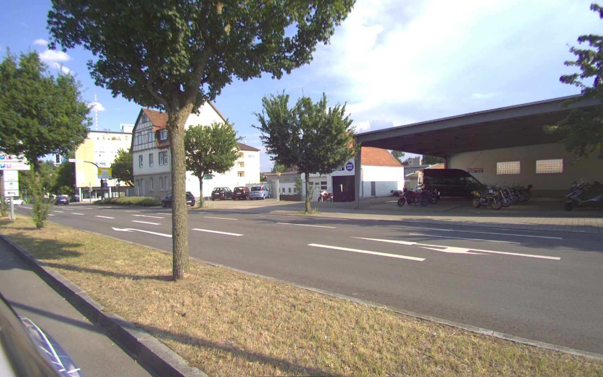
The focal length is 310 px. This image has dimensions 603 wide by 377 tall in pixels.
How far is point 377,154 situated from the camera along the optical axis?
38613 mm

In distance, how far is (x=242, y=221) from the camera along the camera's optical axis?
52.1 ft

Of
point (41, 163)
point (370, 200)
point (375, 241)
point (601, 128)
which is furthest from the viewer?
point (370, 200)

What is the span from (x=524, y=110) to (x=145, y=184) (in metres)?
40.0

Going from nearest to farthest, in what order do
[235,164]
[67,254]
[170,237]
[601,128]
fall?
[67,254], [170,237], [601,128], [235,164]

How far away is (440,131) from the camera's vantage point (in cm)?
2092

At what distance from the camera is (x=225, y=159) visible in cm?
2568

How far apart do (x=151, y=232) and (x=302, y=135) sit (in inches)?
406

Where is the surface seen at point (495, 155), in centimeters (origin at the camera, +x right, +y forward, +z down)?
(2055, 3244, -320)

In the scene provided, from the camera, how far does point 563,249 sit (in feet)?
23.6

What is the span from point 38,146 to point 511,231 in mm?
16005

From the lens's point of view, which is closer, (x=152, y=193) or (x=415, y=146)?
(x=415, y=146)

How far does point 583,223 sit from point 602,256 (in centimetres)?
648

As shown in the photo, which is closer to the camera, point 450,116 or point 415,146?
point 450,116

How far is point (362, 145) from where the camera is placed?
21.2 m

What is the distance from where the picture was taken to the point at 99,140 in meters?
69.1

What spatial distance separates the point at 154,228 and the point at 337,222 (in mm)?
8003

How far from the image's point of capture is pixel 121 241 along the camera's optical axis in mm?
8832

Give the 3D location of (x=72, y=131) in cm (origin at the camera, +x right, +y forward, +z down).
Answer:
(-831, 1160, -202)

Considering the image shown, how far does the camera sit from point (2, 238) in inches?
393

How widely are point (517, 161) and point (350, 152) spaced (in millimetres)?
23126

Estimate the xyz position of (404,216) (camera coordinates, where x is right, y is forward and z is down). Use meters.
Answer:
(5.53, 16.09, 1.44)
